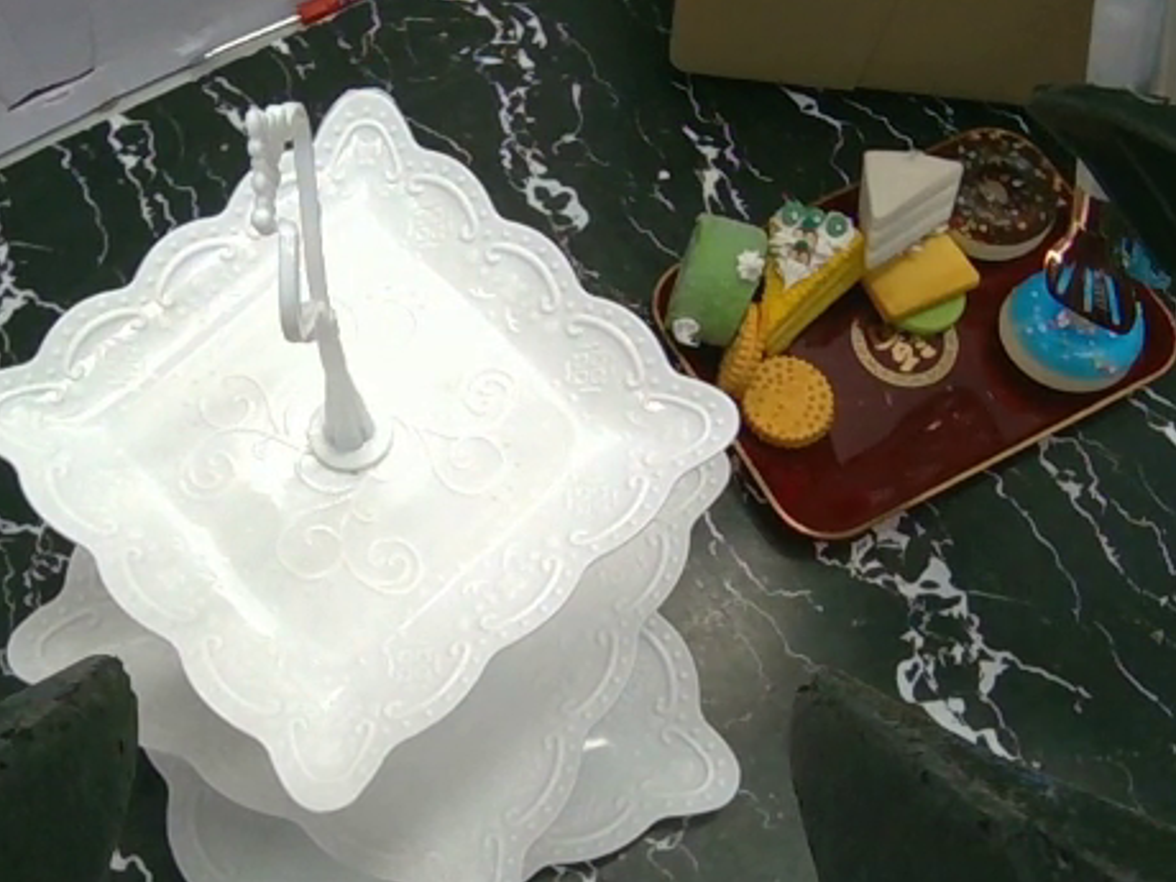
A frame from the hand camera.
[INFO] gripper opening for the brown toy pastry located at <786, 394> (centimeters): 4.5
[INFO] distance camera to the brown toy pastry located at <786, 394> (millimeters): 556
